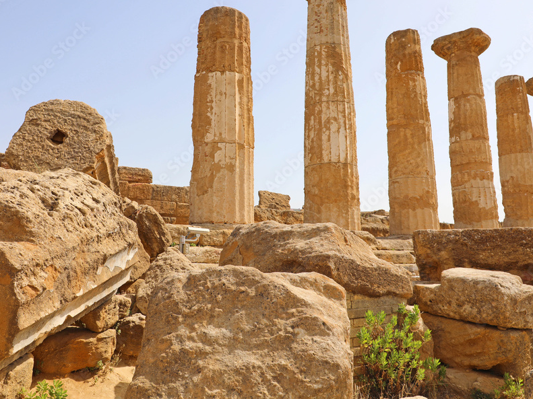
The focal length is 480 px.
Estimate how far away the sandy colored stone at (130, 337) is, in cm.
430.5
